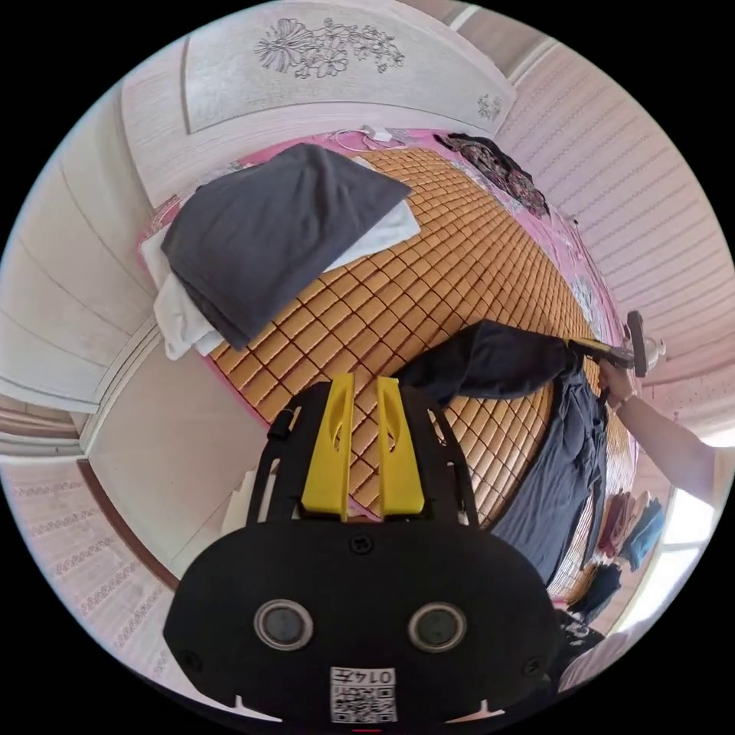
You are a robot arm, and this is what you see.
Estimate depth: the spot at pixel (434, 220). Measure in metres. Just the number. 0.508
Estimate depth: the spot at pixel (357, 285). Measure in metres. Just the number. 0.401
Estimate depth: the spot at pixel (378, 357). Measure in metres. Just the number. 0.383
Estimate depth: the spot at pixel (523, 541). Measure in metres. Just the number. 0.392
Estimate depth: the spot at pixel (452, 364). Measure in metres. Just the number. 0.394
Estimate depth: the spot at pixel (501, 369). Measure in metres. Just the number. 0.439
